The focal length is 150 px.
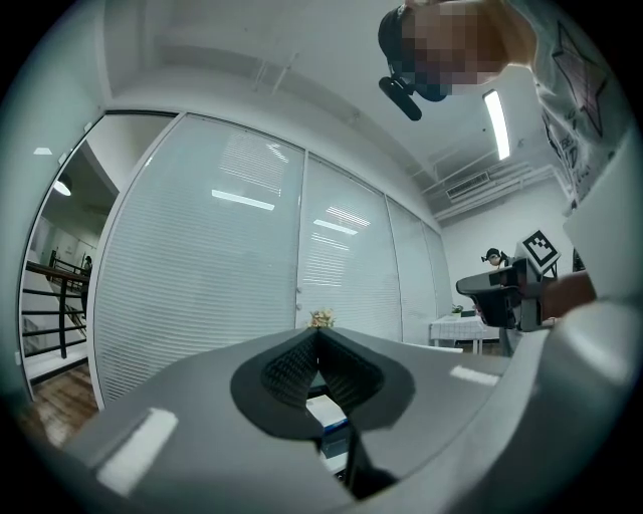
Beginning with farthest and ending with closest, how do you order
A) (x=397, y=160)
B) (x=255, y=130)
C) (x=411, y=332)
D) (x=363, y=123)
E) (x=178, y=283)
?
(x=397, y=160), (x=363, y=123), (x=411, y=332), (x=255, y=130), (x=178, y=283)

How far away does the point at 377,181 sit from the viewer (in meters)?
1.655

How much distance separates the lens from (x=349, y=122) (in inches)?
69.98

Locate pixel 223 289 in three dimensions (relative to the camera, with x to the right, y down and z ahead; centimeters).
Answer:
(-44.8, 16.8, 64.3)

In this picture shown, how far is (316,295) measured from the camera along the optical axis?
892 millimetres

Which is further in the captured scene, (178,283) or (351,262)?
(351,262)

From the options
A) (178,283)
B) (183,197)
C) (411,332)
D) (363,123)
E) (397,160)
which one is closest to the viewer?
(178,283)

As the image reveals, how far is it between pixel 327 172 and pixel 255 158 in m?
0.618

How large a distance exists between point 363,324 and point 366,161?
183.1 cm

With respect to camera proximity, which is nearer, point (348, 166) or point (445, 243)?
point (348, 166)

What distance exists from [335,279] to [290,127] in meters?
1.391

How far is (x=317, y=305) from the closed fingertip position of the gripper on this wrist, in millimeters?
810

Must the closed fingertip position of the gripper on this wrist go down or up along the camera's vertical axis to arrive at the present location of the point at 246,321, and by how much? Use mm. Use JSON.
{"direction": "down", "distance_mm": 277}

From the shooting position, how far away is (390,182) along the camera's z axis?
1869 millimetres

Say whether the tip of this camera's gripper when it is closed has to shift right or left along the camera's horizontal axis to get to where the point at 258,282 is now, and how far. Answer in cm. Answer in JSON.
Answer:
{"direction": "left", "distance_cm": 31.1}

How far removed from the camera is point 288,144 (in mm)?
1078

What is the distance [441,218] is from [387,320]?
282.4 cm

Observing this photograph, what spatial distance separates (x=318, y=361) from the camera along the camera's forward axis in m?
0.100

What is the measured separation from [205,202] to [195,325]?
0.619 meters

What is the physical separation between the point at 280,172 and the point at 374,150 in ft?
5.834

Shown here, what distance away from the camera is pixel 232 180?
776 millimetres

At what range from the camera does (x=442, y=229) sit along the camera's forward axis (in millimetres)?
2748

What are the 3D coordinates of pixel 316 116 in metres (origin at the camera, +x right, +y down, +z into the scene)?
(-0.007, -1.633, 1.417)

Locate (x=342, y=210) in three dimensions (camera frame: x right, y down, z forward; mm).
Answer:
(201, -364, 1201)

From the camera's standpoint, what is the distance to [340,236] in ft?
3.647

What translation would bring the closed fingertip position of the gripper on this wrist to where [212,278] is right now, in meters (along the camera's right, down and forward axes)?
(-0.505, 0.061, 0.516)

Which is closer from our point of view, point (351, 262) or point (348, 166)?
point (351, 262)
